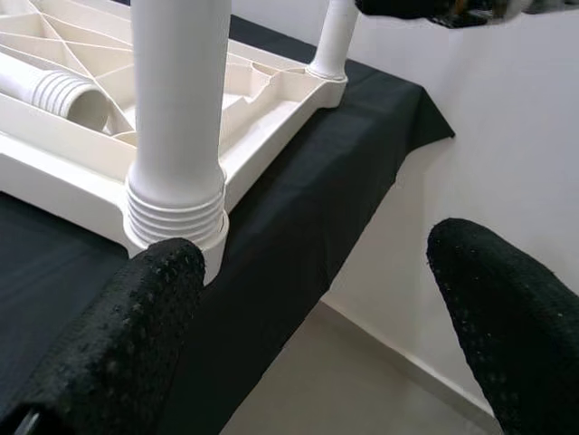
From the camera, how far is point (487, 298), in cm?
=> 7.8 cm
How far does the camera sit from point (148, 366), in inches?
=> 2.6 in
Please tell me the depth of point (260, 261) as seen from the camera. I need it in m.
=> 0.261 m
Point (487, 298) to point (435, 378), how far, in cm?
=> 90.8 cm
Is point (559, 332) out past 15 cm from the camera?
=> Nope
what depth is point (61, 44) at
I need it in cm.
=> 35.6 cm
